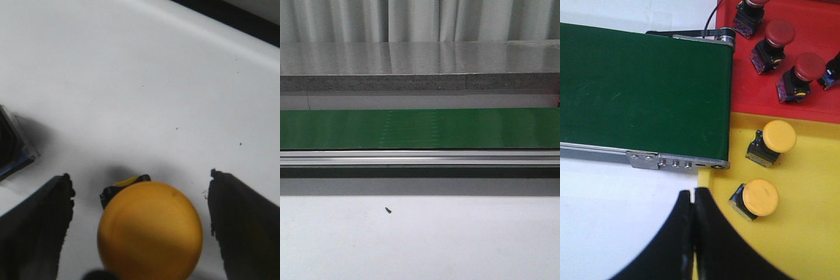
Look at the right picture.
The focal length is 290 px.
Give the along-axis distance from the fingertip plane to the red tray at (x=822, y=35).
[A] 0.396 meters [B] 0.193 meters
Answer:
A
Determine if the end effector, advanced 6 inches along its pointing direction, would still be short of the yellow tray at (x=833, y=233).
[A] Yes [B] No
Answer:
A
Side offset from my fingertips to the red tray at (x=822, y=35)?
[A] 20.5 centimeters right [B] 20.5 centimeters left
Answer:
A
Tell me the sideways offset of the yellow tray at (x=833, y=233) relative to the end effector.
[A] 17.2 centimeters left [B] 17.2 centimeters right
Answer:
B
